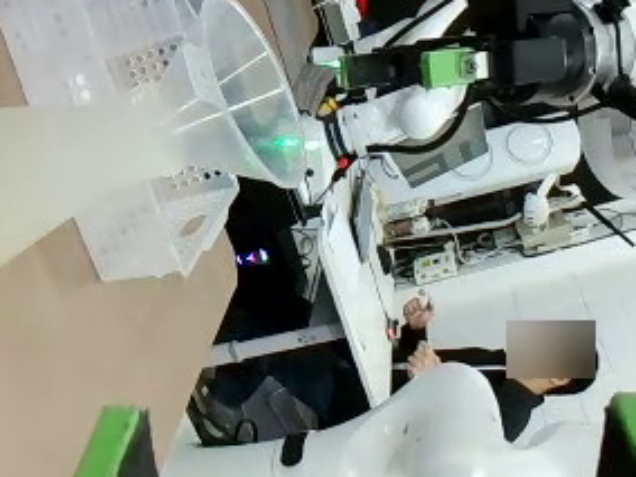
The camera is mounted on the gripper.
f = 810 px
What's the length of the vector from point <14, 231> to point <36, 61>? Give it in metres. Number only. 0.213
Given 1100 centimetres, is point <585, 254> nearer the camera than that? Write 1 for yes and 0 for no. 1
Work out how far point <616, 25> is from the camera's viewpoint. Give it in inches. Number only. 22.6
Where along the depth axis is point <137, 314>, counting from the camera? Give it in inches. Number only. 26.7
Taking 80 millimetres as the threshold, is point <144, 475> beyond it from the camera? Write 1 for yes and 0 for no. 1
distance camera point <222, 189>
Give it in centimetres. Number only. 77.0
